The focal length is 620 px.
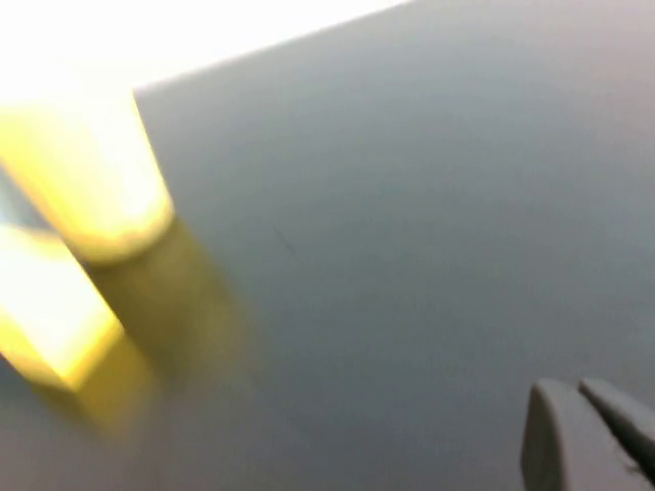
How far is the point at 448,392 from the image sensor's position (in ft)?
0.584

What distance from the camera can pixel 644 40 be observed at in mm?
304

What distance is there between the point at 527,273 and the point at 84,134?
0.566 ft

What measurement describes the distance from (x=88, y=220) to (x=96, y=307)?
47mm

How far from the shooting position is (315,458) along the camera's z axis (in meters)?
0.175

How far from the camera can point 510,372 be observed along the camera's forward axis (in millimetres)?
176

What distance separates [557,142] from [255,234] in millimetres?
132

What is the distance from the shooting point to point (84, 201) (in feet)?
0.846

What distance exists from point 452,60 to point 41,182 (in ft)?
0.741

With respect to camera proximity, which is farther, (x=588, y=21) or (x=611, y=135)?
(x=588, y=21)

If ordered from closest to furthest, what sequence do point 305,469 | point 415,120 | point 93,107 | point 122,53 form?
1. point 305,469
2. point 93,107
3. point 415,120
4. point 122,53

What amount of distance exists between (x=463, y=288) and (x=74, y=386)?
0.144 meters

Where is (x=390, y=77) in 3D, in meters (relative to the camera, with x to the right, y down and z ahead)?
(0.041, -0.101, 0.355)

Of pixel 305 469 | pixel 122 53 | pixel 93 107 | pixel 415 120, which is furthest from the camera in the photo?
pixel 122 53

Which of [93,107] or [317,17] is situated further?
[317,17]

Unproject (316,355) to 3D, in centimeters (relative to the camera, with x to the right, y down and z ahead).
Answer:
(-0.1, 3.4, 20.4)

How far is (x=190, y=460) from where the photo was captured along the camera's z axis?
0.621 feet

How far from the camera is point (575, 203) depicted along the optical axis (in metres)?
0.224

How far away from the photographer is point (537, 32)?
34.5 centimetres

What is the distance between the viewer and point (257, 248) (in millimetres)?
261

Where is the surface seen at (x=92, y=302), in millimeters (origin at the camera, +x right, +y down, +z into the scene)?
(-85, 19, 234)

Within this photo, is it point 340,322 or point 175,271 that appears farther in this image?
point 175,271
